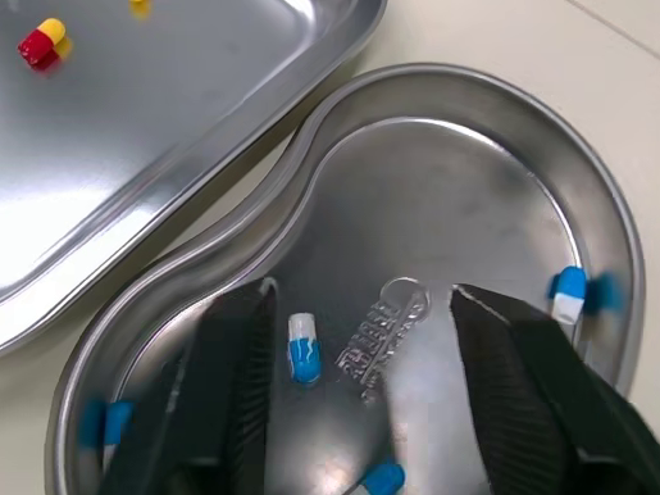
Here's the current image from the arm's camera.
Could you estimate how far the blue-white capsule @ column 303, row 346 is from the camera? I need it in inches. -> about 5.6 in
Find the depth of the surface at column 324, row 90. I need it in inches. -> about 6.7 in
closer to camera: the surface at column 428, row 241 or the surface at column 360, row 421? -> the surface at column 360, row 421
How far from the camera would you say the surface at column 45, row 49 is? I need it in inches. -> about 6.9 in
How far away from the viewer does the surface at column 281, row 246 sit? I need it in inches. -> about 6.2 in
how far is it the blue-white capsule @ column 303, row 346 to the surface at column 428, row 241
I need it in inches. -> about 2.2 in
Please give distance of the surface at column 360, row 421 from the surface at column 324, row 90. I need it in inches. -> about 4.2 in
